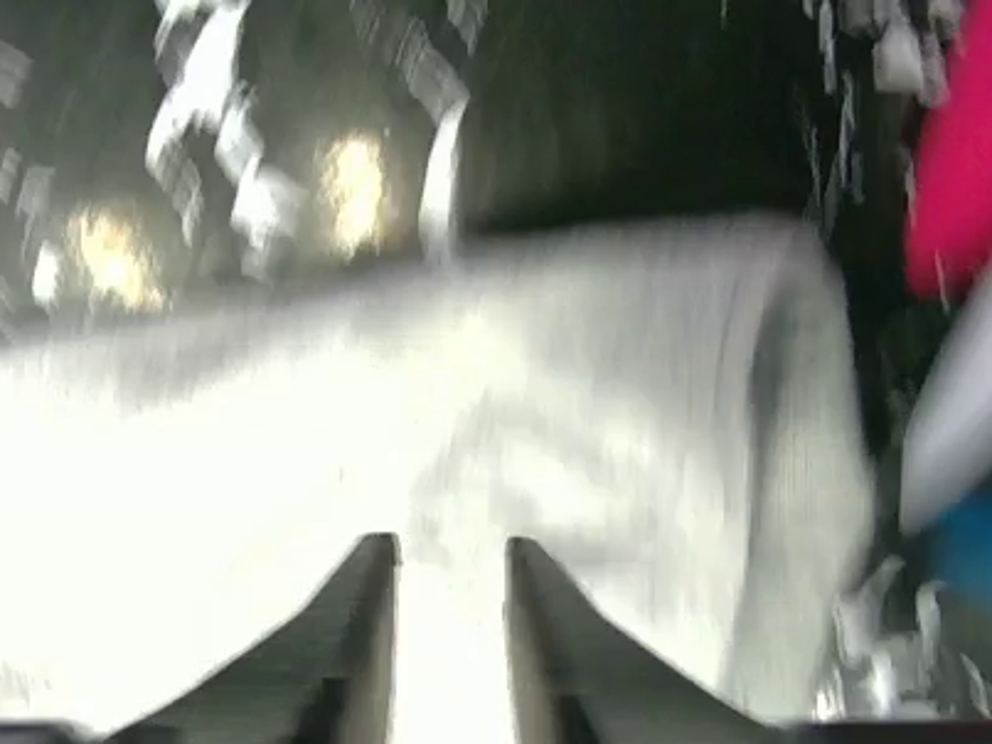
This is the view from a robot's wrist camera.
Input: How far ahead of your fingertips is the grey cloth near (35,528), counting only the way the gripper faces in m? Tell me briefly.
Output: 0.063 m ahead.
Input: Is the grey cloth near (35,528) positioned to the left or right of the gripper in this frame? Answer in a sentence.
Output: The answer is left.
